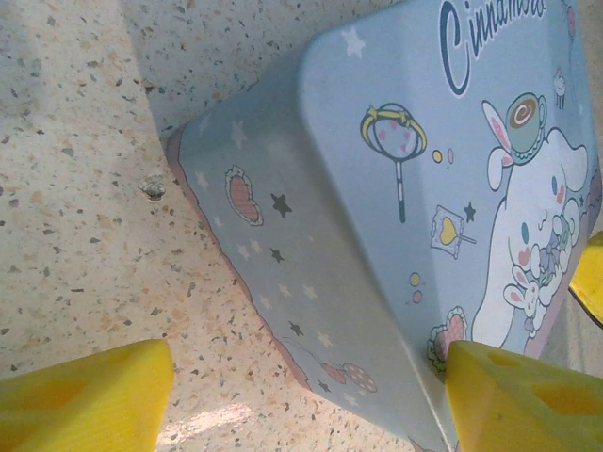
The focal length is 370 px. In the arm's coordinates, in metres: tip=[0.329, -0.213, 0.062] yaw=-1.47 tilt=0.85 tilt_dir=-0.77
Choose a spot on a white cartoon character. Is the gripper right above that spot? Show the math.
White cartoon character: pixel (537, 221)
Going straight down, the gripper lands at: (213, 324)
Error right in the image ~ 0.090 m
Error up in the image ~ 0.036 m
Image right, in the arm's axes = (cos(yaw), sin(yaw)) = (cos(-1.47), sin(-1.47)) = (0.101, -0.995)
Image up, in the arm's axes = (-sin(yaw), cos(yaw)) = (0.995, 0.101)
Move = error right * image right + error up * image up = 0.090 * (0.101, -0.995) + 0.036 * (0.995, 0.101) = (0.045, -0.086) m
New position = tip + move = (0.329, -0.213) + (0.045, -0.086) = (0.374, -0.299) m
Distance to move = sqrt(0.045**2 + (-0.086)**2) = 0.097 m
Lined up (within 0.02 m)? 0.097 >= 0.02, so no
